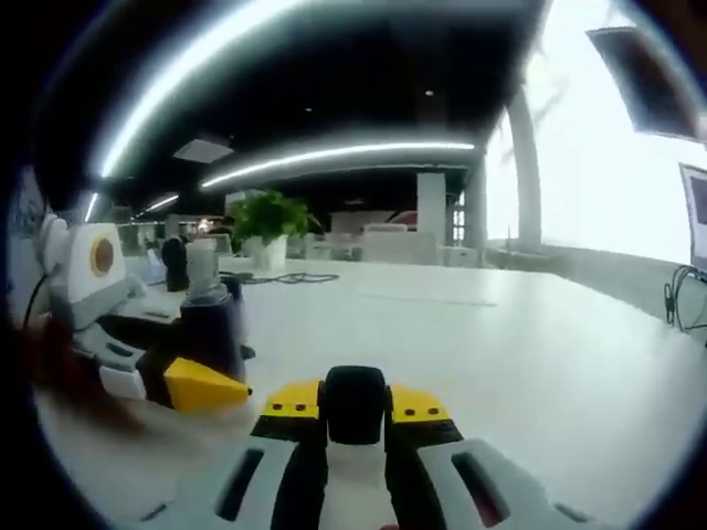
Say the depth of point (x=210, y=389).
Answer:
9.1 cm
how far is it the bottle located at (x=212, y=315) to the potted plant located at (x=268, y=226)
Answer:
76.0 cm
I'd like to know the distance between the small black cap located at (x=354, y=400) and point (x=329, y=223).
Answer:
528.9 cm
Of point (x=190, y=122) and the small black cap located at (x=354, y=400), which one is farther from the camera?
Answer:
Point (x=190, y=122)
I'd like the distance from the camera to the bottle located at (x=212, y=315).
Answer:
10.8 cm
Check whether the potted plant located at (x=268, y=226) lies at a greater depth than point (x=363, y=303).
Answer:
Yes
